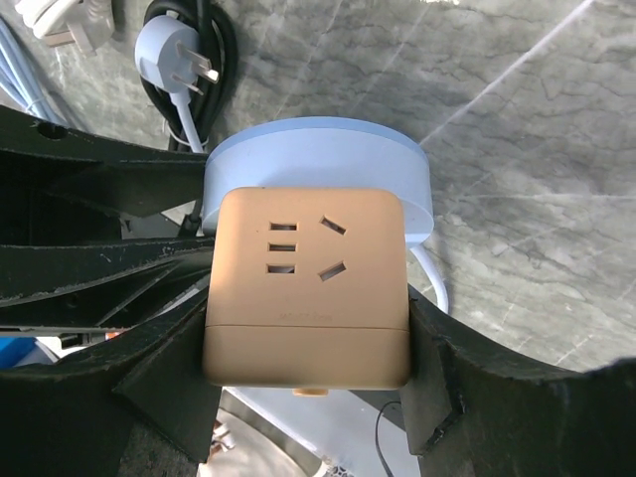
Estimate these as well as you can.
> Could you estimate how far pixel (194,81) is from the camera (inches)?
8.9 inches.
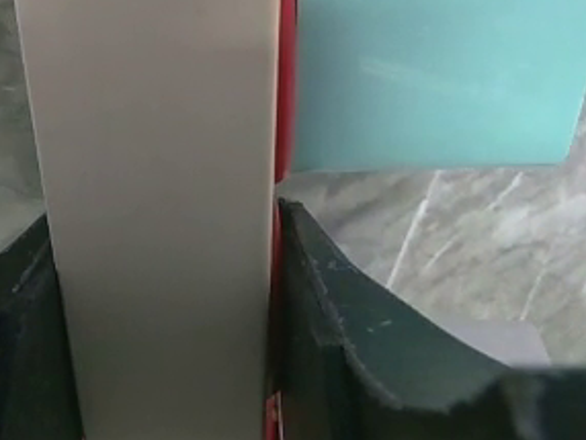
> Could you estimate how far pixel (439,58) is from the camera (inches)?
4.2 inches.
